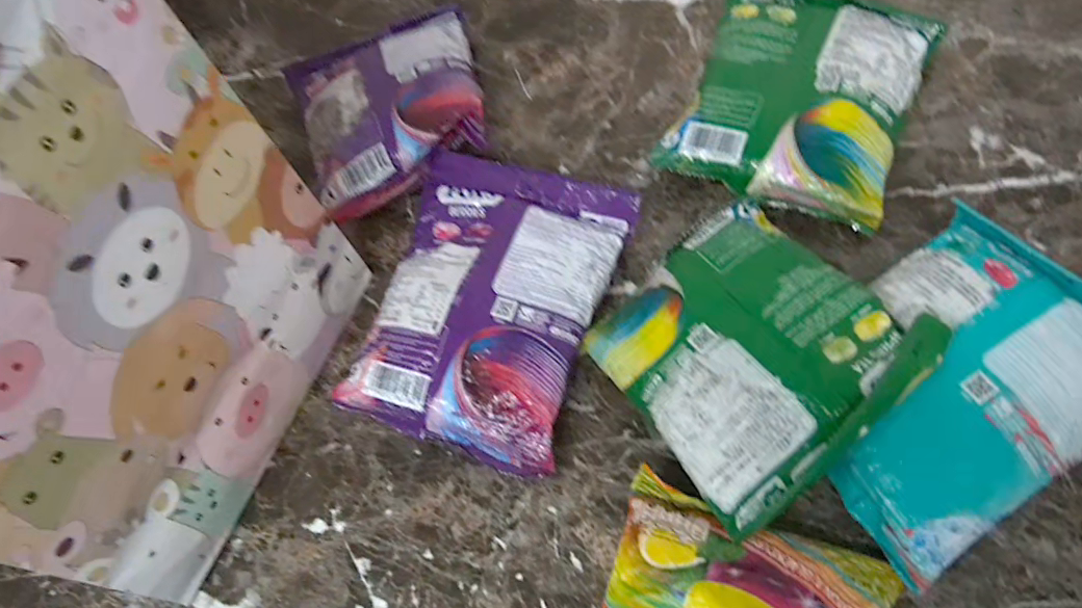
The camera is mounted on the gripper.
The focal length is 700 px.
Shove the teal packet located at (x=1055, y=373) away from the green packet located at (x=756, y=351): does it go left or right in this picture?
right
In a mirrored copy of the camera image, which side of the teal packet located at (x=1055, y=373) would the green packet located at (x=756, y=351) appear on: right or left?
right
